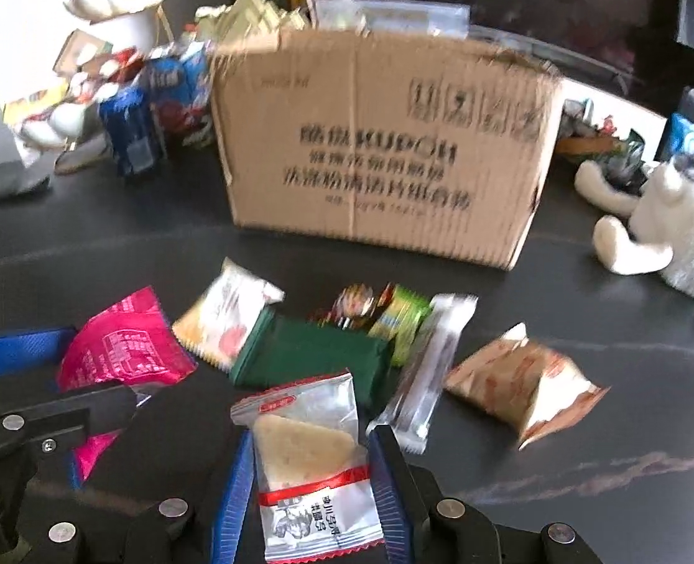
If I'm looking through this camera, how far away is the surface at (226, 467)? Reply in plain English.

Relative to the camera, the surface at (226, 467) sits at a depth of 8.4 centimeters.

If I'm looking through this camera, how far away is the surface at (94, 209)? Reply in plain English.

Relative to the camera, the surface at (94, 209) sits at a depth of 36.6 centimeters.

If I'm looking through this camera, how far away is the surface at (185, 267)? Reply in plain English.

Relative to the camera, the surface at (185, 267) sits at a depth of 29.1 centimeters.

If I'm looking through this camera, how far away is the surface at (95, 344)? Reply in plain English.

Relative to the camera, the surface at (95, 344) sits at a depth of 11.3 centimeters.

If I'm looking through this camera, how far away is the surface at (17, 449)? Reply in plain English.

Relative to the camera, the surface at (17, 449) sits at a depth of 6.5 centimeters.

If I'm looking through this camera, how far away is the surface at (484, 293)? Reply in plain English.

Relative to the camera, the surface at (484, 293) sits at a depth of 27.0 centimeters.

